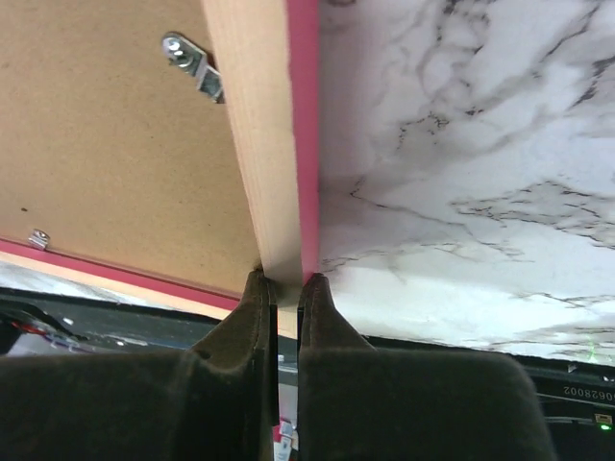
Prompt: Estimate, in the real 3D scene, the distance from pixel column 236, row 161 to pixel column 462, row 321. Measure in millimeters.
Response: 130 millimeters

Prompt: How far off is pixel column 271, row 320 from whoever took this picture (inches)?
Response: 3.7 inches

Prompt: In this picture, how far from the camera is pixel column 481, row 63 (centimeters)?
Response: 8.0 centimeters

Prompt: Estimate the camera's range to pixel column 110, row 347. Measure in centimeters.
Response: 47.3 centimeters

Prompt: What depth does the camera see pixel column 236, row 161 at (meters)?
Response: 0.112 meters

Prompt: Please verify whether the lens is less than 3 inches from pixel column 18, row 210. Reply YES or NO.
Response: NO

